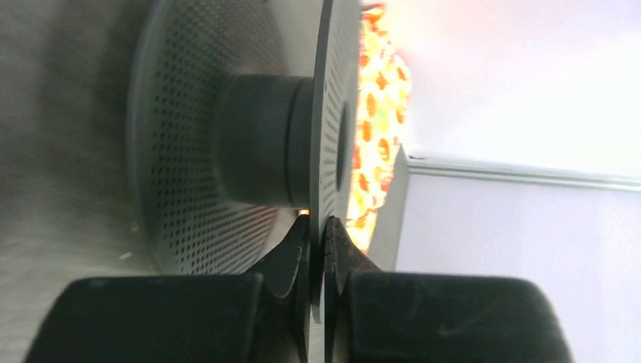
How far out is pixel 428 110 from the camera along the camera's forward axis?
0.737 meters

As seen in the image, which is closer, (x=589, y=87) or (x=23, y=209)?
(x=23, y=209)

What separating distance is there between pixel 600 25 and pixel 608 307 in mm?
681

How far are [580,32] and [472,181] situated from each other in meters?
0.556

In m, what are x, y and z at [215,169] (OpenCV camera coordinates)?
(-0.060, -0.008, 0.187)

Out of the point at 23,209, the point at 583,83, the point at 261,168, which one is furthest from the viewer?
the point at 583,83

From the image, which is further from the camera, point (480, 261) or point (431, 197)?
point (431, 197)

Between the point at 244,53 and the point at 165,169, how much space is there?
10.1cm

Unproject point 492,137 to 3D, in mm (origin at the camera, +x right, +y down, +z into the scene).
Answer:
(419, -113, 790)

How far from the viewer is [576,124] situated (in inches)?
26.61

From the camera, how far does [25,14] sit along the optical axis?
120 mm

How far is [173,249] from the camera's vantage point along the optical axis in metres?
0.161

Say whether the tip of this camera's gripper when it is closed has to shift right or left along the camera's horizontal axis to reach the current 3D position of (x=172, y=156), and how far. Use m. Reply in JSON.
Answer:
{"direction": "left", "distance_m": 0.069}

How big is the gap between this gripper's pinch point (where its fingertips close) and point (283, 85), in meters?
0.087

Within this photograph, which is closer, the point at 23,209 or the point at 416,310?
the point at 416,310

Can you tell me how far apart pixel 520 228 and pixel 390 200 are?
1.367 ft

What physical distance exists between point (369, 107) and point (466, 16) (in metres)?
0.207

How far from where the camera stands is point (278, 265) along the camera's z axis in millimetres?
87

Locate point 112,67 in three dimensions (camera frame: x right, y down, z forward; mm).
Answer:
(-96, -54, 150)

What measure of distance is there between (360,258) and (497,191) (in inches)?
38.94

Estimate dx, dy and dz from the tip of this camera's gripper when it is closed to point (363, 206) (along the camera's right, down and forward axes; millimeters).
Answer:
(53, 10, 239)

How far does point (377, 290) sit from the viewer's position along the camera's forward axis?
0.107 ft

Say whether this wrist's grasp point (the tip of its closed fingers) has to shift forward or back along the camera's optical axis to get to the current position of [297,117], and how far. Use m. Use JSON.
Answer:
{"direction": "forward", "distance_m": 0.029}

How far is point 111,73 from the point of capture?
14.9cm

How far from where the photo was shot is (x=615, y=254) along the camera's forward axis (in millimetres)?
805

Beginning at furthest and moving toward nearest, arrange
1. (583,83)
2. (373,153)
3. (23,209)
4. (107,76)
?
(583,83), (373,153), (107,76), (23,209)

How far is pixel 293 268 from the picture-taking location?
0.085 m
